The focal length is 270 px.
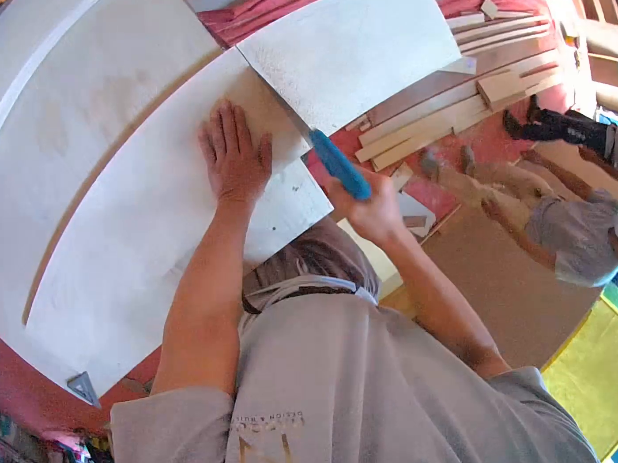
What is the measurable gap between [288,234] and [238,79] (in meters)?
0.343

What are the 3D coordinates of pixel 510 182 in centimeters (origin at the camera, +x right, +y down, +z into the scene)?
(125.8, -33.9, 134.9)

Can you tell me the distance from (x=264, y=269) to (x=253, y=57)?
448 millimetres

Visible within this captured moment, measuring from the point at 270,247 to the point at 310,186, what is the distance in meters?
0.163

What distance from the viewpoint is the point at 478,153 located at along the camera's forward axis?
153.9 cm

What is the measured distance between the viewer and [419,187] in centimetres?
159.1

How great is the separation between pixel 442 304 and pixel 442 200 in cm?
150.9

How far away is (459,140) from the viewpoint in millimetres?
1488

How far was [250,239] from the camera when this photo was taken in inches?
23.16

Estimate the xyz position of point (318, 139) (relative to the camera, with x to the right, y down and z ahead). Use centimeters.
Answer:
(1.2, -13.0, 36.8)

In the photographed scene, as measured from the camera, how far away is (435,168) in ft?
5.057

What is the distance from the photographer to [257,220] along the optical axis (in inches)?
22.52

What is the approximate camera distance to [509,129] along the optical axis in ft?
4.983

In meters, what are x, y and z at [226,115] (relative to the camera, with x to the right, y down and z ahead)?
(-0.145, -0.203, 0.430)

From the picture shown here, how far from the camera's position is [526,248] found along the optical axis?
3.041ft

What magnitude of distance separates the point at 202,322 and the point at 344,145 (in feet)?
3.926

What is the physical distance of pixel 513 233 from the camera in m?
1.002
